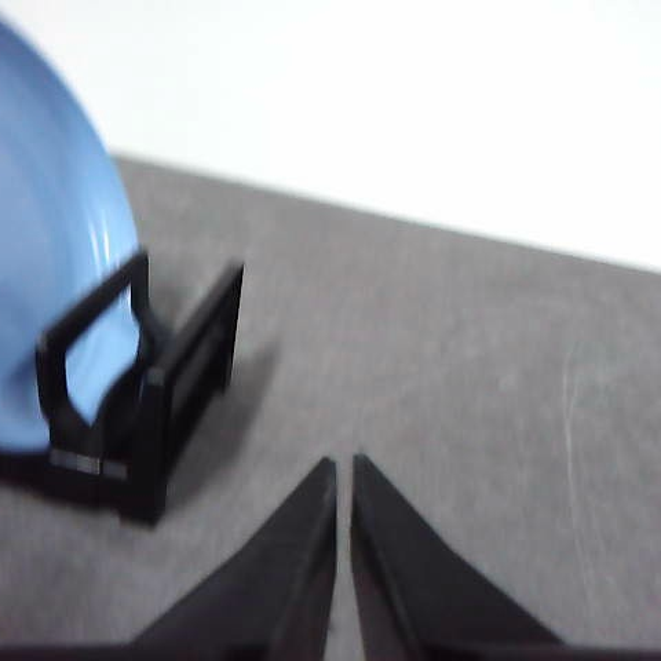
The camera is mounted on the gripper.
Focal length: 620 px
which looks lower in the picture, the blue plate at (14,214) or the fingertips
In the picture, the fingertips appear lower than the blue plate at (14,214).
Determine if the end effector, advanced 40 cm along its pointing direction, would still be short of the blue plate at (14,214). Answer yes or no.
No.
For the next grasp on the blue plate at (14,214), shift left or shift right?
To line up with the blue plate at (14,214), the gripper must shift left.
